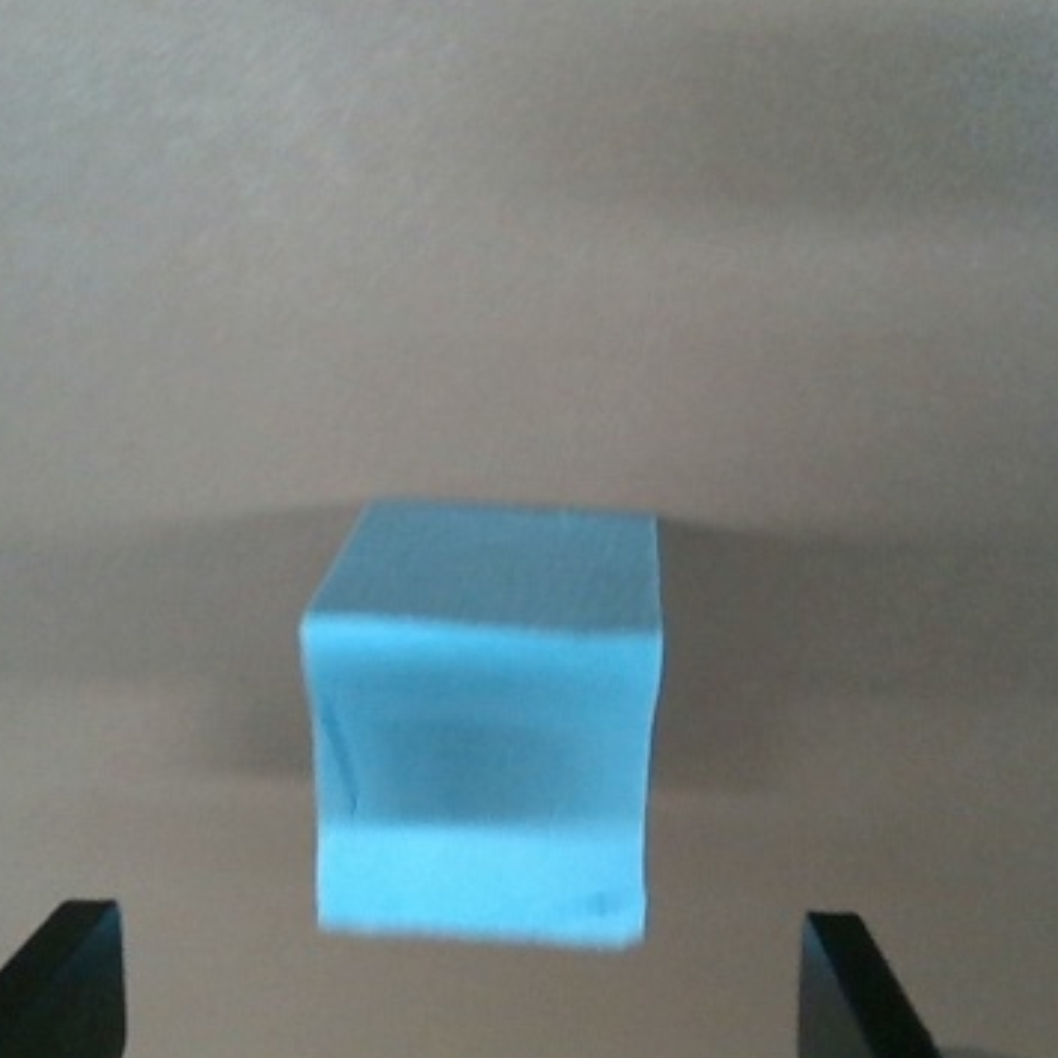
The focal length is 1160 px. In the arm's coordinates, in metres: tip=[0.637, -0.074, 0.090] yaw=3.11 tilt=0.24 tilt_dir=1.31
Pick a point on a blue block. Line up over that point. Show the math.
Blue block: pixel (479, 723)
Going straight down, the gripper lands at: (481, 865)
Offset right in the picture ≈ 0.001 m
Offset up in the picture ≈ 0.026 m
Picture right, in the arm's axes = (cos(yaw), sin(yaw)) = (cos(3.11), sin(3.11)) = (-1.000, 0.032)
Picture up, in the arm's axes = (-sin(yaw), cos(yaw)) = (-0.032, -1.000)
Move = offset right * picture right + offset up * picture up = 0.001 * (-1.000, 0.032) + 0.026 * (-0.032, -1.000) = (-0.002, -0.026) m
New position = tip + move = (0.637, -0.074) + (-0.002, -0.026) = (0.635, -0.100) m
Length of the move = sqrt((-0.002)^2 + (-0.026)^2) = 0.026 m
Already lined up (within 0.02 m)? 0.026 >= 0.02, so no
